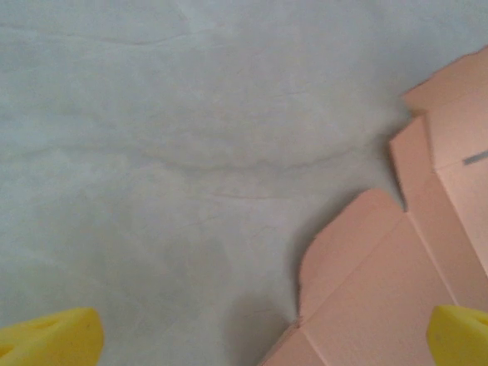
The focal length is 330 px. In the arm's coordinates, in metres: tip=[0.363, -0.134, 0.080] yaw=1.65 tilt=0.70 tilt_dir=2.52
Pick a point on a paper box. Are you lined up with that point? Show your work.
Paper box: at (385, 264)
Going straight down, the gripper lands at: (197, 286)
Offset right in the picture ≈ 0.118 m
Offset up in the picture ≈ 0.003 m
Picture right, in the arm's axes = (cos(yaw), sin(yaw)) = (cos(1.65), sin(1.65)) = (-0.079, 0.997)
Picture up, in the arm's axes = (-sin(yaw), cos(yaw)) = (-0.997, -0.079)
Move = offset right × picture right + offset up × picture up = 0.118 × (-0.079, 0.997) + 0.003 × (-0.997, -0.079) = (-0.012, 0.117) m
Target = tip + move = (0.363, -0.134) + (-0.012, 0.117) = (0.351, -0.017) m
Length of the move = √((-0.012)² + 0.117²) = 0.118 m
Lined up (within 0.02 m)? 0.118 ≥ 0.02, so no
